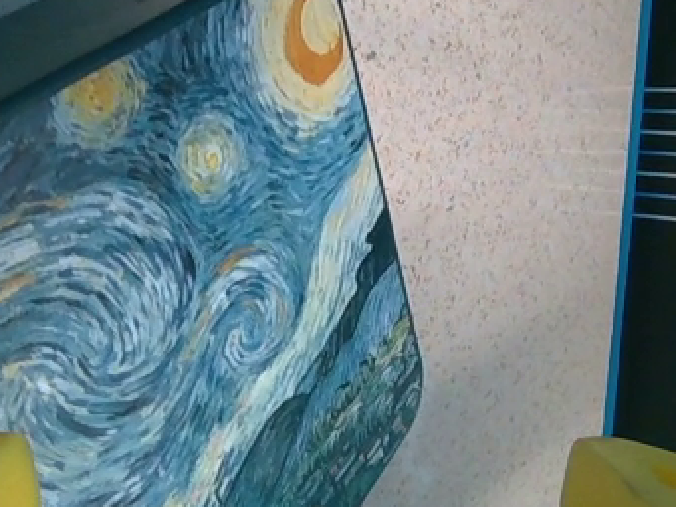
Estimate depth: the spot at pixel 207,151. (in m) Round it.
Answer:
about 0.13m
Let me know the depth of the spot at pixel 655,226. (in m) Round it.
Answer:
about 0.69m
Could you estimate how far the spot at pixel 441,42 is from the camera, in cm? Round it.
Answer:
about 35cm
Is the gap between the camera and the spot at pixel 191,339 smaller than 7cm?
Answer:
no
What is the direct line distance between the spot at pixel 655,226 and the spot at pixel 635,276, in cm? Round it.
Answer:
about 5cm
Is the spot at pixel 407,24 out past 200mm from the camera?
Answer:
yes
